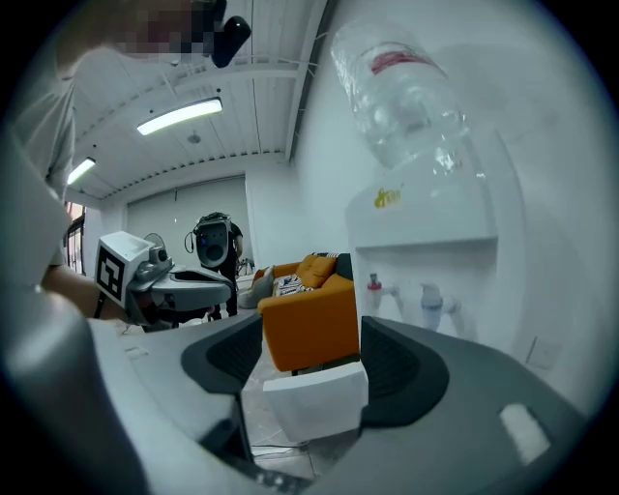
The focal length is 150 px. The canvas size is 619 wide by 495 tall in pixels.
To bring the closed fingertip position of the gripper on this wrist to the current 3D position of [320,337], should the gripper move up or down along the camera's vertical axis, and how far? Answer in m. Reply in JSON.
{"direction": "down", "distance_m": 0.399}

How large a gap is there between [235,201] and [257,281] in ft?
6.267

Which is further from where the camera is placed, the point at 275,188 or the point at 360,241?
the point at 275,188

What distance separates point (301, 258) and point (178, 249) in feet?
8.826

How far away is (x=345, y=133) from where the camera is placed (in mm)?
933

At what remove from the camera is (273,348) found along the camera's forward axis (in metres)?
0.591

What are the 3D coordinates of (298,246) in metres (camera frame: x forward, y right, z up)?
(2.798, -0.261, -0.022)

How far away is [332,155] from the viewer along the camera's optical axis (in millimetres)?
1227

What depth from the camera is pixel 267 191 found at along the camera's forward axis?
2.803 metres

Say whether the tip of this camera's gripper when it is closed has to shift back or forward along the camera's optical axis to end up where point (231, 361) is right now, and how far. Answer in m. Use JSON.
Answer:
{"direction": "back", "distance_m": 0.049}

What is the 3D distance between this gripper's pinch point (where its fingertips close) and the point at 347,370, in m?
0.391

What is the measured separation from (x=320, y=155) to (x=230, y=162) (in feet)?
7.610

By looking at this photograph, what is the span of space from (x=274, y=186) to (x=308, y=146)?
123.1 centimetres

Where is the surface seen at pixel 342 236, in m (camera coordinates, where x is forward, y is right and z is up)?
(1.284, 0.275, 0.076)

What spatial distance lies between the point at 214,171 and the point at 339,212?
297.4 cm

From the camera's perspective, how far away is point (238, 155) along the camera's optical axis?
263.1 cm

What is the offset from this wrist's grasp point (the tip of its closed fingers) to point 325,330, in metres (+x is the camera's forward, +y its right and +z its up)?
(0.539, 0.072, -0.358)

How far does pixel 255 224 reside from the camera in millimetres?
2717

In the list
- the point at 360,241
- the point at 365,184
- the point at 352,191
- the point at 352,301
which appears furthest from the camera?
the point at 352,191

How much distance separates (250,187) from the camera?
9.014ft

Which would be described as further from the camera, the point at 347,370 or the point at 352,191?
the point at 352,191

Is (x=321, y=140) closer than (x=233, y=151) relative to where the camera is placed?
Yes

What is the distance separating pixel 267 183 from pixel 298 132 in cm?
115.2

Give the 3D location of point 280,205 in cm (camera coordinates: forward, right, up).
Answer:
(282.0, -61.5, 78.6)

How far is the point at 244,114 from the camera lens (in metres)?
1.680

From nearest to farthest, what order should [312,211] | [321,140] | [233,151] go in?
[321,140] < [312,211] < [233,151]

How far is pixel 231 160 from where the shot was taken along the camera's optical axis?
2.669m
